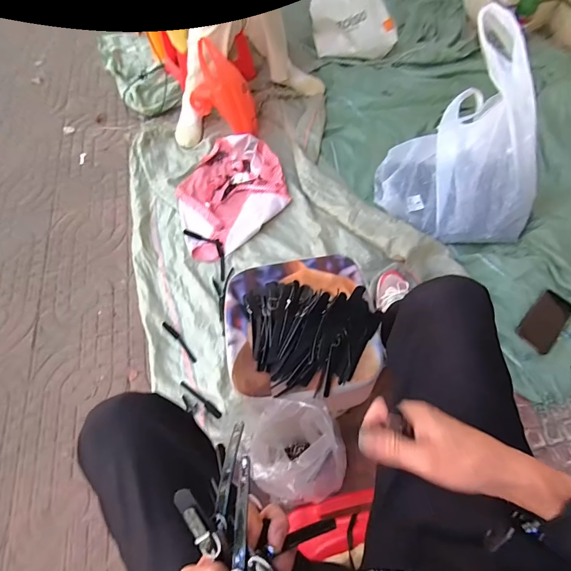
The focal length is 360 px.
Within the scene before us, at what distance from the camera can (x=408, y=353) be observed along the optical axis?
0.46 metres

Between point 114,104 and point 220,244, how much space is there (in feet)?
3.27

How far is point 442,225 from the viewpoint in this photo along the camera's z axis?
0.98 meters

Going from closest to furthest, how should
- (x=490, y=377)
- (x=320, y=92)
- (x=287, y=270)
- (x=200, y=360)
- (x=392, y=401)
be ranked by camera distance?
(x=490, y=377) → (x=392, y=401) → (x=287, y=270) → (x=200, y=360) → (x=320, y=92)

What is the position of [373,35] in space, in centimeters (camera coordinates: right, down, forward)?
(34.5, -97.5, 139.0)

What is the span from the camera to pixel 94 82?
5.391 feet

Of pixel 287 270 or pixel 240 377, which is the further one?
pixel 287 270

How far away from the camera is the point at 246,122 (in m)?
1.23

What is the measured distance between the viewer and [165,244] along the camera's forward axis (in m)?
1.09

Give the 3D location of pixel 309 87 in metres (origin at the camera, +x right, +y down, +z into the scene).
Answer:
(0.095, -0.799, 1.436)

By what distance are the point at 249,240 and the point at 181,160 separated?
0.47 metres

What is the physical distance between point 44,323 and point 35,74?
144.5cm

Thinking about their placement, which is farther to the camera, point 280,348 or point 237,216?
point 237,216

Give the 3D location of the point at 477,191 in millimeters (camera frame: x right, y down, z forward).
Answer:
(494, -241, 916)

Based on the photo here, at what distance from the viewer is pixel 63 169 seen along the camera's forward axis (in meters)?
1.34

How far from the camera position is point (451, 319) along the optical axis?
43.2 cm

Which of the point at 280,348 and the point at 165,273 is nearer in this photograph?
the point at 280,348

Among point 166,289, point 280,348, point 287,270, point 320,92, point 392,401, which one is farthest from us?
point 320,92

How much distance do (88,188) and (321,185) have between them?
81.8 centimetres

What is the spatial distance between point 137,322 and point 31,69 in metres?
1.63

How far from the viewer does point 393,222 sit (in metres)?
1.01

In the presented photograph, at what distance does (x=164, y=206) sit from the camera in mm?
1167

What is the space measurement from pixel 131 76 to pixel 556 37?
1880 mm
